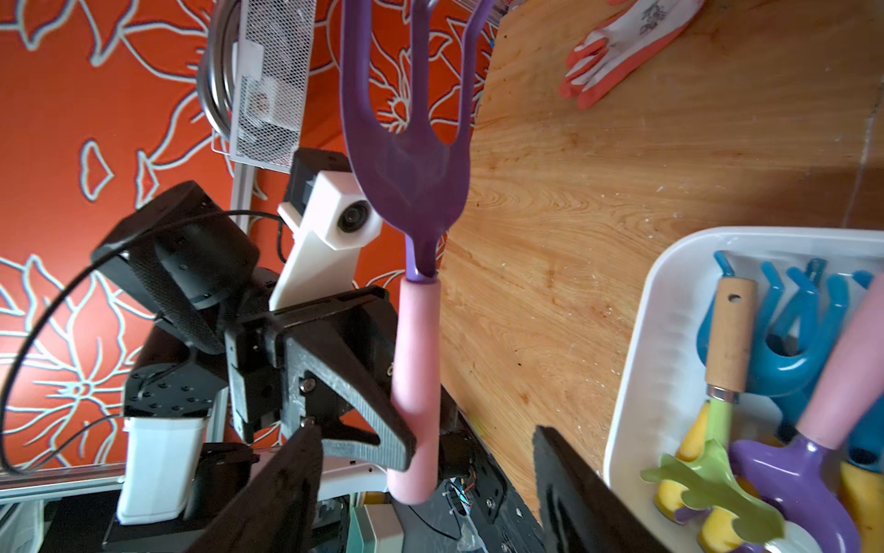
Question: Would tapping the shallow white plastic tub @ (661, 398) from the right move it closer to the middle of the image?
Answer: yes

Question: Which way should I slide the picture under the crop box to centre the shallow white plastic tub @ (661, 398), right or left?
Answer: left

